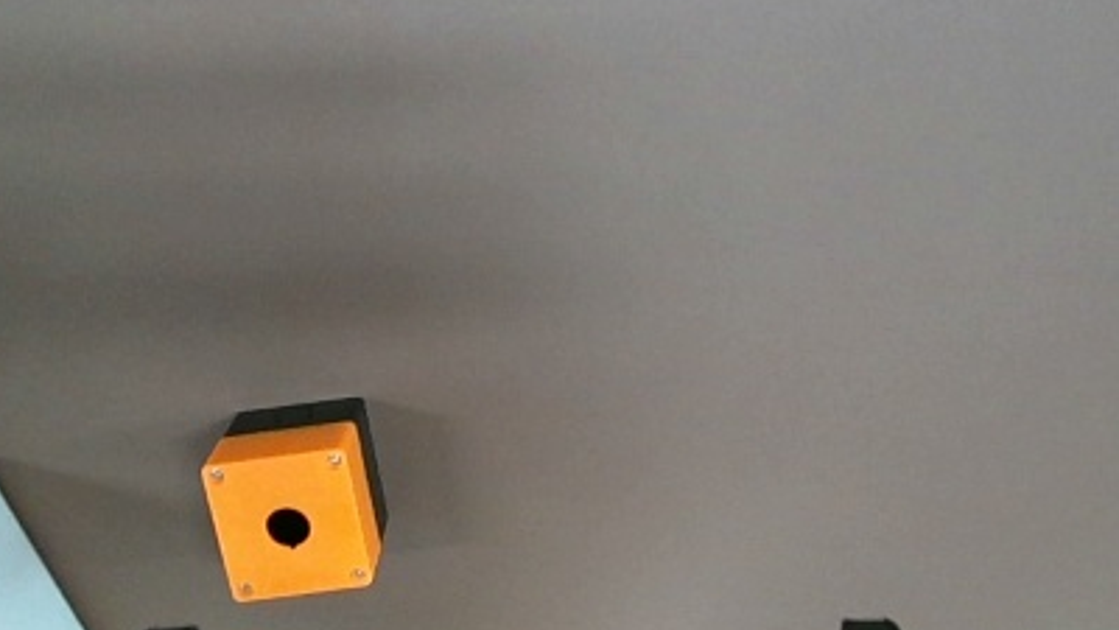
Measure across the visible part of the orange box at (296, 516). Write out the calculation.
True size ~ 9.6 cm
Opposite edges: (282, 407), (306, 593)
Size in the image = sqrt((306 - 282)**2 + (593 - 407)**2) = 188 px
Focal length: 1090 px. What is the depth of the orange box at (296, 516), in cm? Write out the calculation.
Depth = focal length * true size / size in the image = 1090 * 9.6 / 188 = 55.7 cm
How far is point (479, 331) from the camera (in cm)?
57.9
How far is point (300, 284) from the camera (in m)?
0.567
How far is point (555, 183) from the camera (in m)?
0.558
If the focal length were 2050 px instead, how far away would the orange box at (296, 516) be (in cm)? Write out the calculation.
Depth = focal length * true size / size in the image = 2050 * 9.6 / 188 = 104.7 cm
